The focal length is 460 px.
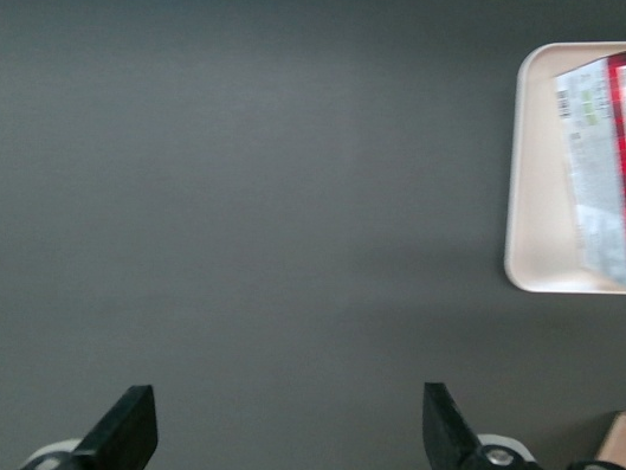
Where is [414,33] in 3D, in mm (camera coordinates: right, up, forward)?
(109, 215, 488)

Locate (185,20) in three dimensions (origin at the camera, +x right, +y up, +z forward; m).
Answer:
(-0.142, 0.238, 0.511)

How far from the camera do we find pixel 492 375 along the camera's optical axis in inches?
21.20

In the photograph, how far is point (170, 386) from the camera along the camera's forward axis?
0.59 m

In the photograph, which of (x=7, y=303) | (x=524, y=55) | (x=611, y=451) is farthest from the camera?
(x=7, y=303)

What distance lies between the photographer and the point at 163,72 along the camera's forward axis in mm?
523

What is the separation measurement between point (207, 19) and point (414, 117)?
0.25 metres

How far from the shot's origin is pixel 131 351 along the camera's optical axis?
0.58 metres

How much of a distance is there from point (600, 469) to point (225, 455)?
58.3 cm

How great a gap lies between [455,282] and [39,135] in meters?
0.52

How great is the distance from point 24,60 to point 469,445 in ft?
2.04

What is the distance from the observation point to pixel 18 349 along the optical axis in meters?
0.60

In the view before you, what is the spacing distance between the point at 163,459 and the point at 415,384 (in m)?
0.35

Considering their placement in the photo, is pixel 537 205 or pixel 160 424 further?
pixel 160 424

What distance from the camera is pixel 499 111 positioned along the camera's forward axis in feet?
1.61

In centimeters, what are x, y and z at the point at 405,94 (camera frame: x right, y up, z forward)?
(10.0, 15.3, 49.9)

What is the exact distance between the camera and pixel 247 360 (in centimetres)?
57.0

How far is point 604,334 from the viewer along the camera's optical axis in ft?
1.69

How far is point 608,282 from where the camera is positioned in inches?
19.94

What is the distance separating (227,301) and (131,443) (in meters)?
0.43

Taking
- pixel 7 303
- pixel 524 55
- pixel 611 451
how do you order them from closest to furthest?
pixel 524 55 → pixel 611 451 → pixel 7 303

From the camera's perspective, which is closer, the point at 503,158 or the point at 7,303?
the point at 503,158

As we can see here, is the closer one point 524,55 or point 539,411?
point 524,55
